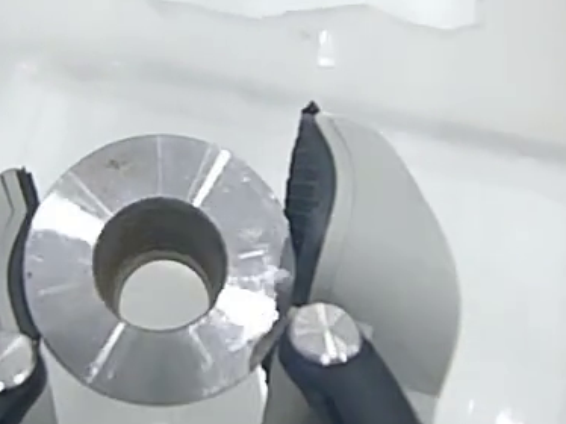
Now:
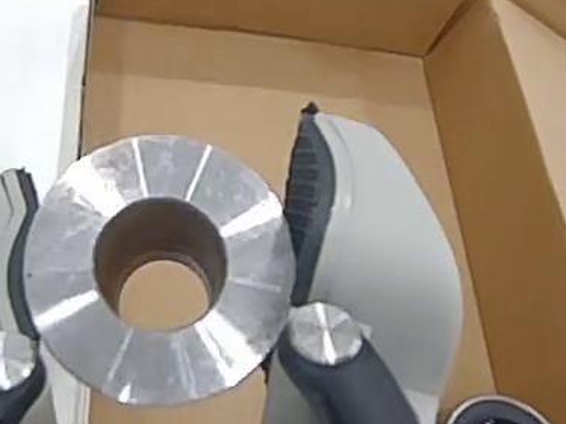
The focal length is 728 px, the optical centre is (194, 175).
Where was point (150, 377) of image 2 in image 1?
moved
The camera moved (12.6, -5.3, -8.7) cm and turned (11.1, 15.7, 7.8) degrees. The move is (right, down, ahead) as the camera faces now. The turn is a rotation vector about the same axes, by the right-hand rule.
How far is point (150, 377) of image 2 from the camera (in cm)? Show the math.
In image 1: it moved, so can't triangulate
Estimated depth ≈ 10.6 cm
